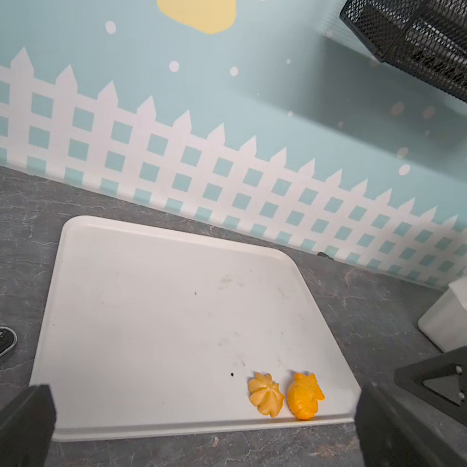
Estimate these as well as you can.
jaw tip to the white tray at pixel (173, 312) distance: 12.2 in
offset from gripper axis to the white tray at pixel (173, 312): left by 1.3 in, then down by 7.2 in
